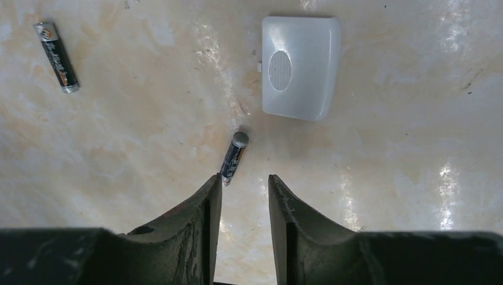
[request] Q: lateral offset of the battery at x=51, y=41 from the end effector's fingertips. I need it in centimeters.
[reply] 11.7 centimeters to the left
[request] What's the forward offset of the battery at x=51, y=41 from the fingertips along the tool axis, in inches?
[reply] 2.6 inches
